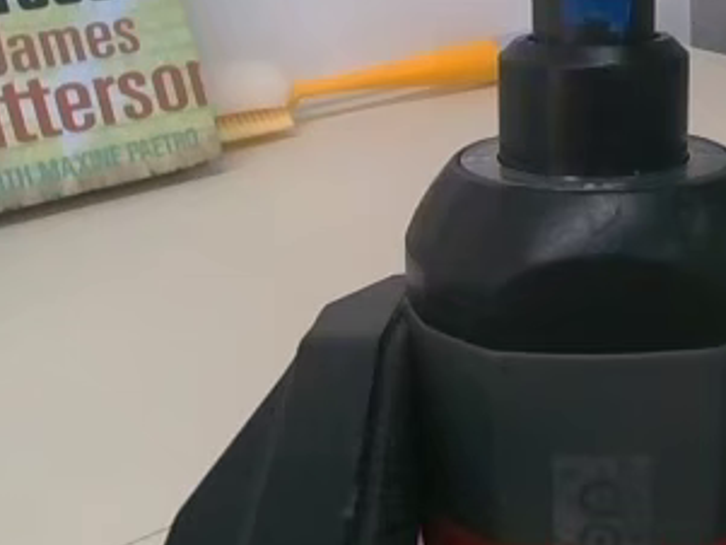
Locate the electric screwdriver with one point.
Answer: column 596, row 432
Can you measure the surface at column 633, row 56 to the surface at column 654, row 104?
Answer: Estimated: 4mm.
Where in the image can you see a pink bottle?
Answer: I can't spot any pink bottle.
